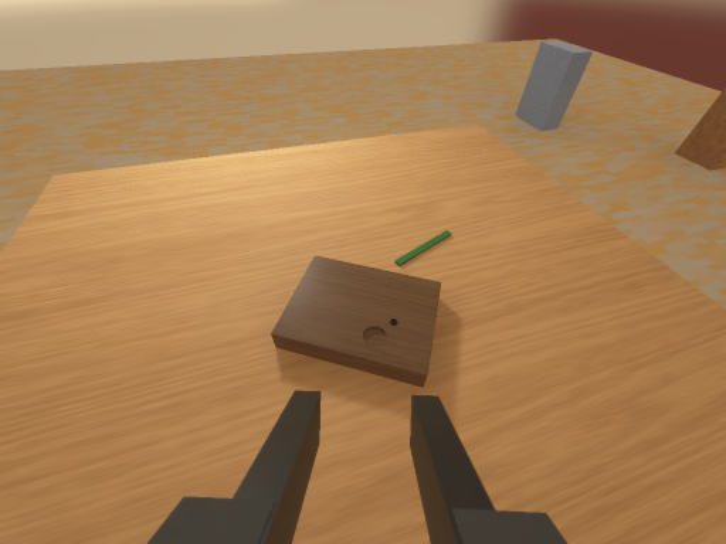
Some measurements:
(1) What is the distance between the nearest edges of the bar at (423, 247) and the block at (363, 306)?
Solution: about 4.9 cm
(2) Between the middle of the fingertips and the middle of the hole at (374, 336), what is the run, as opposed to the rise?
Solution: about 17.7 cm
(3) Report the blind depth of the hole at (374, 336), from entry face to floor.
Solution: about 0.7 cm
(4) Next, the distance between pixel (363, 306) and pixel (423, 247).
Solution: about 19.8 cm
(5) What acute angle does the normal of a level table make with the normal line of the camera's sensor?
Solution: about 43 deg
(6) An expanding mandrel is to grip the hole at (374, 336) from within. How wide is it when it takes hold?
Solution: about 3.1 cm
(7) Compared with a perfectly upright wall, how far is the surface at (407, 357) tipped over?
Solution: about 90 deg
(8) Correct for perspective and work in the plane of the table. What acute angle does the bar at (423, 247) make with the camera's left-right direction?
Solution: about 39 deg
